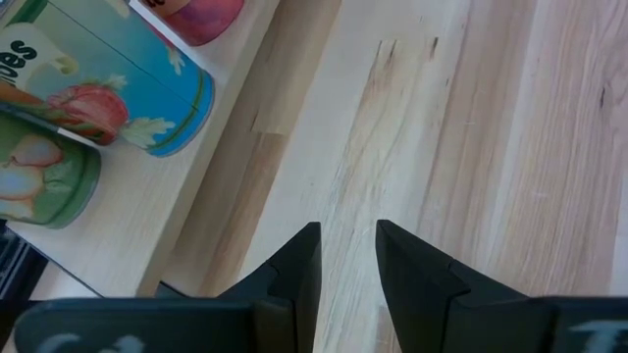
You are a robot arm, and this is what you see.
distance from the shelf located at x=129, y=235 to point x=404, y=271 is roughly eighteen centimetres
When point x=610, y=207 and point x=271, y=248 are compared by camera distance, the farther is point x=271, y=248.
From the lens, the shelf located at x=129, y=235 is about nineteen centimetres away.
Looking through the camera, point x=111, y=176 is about twenty-two centimetres away.
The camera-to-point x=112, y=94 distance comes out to sixteen centimetres.
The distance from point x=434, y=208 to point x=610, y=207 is seven centimetres.
